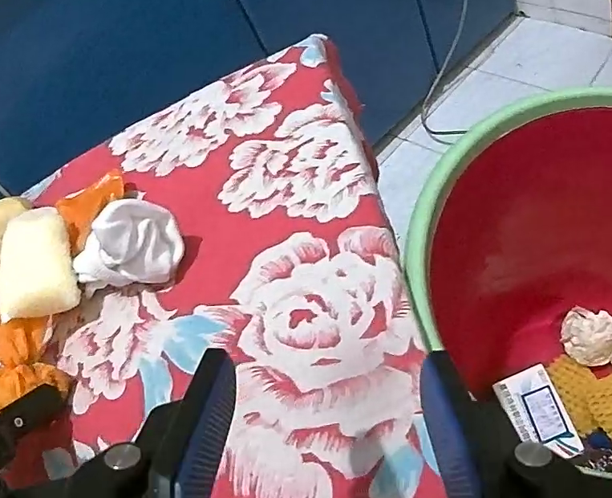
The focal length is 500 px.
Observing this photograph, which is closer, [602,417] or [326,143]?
[326,143]

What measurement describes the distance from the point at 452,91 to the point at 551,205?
0.89 metres

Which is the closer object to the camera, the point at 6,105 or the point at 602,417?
the point at 602,417

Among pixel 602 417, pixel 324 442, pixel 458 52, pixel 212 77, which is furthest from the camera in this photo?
pixel 458 52

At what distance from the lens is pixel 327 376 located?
211 millimetres

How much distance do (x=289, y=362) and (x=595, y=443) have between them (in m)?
0.28

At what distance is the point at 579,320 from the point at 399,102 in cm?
77.5

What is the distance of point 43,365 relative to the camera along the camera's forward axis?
0.27m

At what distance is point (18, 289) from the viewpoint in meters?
0.28

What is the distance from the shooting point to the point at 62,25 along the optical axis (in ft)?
1.86

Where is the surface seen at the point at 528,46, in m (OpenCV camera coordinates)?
(0.581, -0.530, 1.120)

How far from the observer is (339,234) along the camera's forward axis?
257mm

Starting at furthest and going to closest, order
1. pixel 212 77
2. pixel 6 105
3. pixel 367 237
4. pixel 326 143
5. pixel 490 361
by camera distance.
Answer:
pixel 212 77
pixel 6 105
pixel 490 361
pixel 326 143
pixel 367 237

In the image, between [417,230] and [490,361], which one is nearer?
[417,230]

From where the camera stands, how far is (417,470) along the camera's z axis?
17.0cm

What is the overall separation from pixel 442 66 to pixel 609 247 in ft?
2.77

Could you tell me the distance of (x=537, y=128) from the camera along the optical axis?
0.912 feet

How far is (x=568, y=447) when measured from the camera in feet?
1.10

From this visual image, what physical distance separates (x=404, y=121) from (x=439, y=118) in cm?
8.2

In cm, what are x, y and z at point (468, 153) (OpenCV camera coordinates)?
(9.2, -5.5, 26.8)

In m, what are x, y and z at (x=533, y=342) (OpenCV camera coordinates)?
(0.208, 0.087, 0.412)

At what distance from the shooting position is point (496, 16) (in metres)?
1.14

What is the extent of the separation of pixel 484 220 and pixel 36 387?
293 mm
